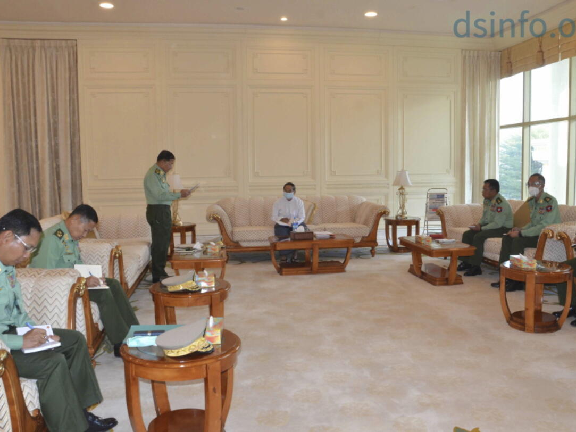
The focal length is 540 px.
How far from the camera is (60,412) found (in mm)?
2438

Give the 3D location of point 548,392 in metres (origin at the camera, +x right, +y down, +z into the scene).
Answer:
(1.57, 1.07, 3.22)

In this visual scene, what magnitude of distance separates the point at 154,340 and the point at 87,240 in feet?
10.2

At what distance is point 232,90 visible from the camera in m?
9.24

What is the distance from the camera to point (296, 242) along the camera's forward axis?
6.59 metres

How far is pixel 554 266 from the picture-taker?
458cm

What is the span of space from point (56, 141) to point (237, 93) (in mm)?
3110

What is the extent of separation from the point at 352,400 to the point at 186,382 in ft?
3.49

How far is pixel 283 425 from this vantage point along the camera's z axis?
289 centimetres

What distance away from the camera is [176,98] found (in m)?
9.12

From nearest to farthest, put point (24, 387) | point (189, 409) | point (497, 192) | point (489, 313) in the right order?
point (24, 387), point (189, 409), point (489, 313), point (497, 192)

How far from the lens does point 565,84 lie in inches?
328

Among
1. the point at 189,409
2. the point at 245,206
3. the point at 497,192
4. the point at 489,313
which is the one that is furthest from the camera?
the point at 245,206

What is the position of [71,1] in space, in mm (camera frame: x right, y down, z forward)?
(-3054, -3029, 7611)

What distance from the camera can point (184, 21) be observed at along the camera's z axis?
8.77 meters

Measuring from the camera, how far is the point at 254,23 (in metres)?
8.98

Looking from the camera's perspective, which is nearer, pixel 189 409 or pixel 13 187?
pixel 189 409

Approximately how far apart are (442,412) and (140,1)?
6.90m

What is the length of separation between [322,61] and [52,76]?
4527 mm

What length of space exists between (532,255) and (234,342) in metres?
4.22

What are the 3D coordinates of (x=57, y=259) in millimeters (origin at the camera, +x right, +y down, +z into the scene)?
(-1643, 313, 3850)

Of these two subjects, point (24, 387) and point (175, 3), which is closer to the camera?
point (24, 387)
